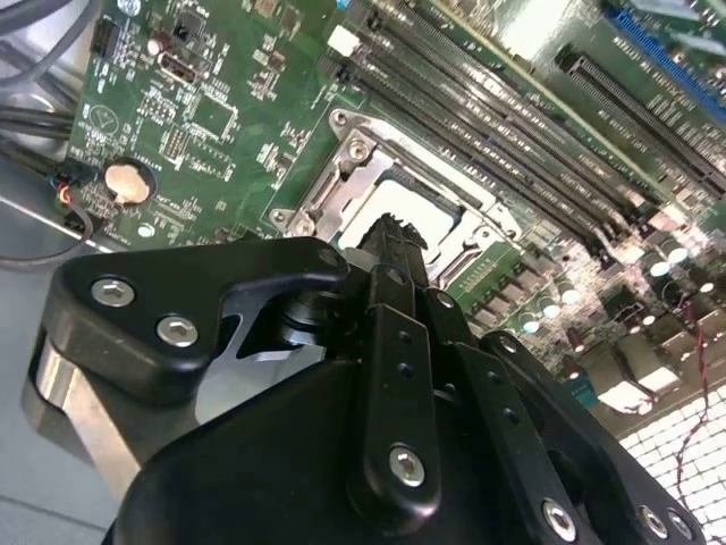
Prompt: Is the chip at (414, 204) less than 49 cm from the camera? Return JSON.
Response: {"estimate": true}

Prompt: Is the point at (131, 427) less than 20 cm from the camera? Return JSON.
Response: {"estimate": true}

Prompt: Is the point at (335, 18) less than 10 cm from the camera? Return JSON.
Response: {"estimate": false}

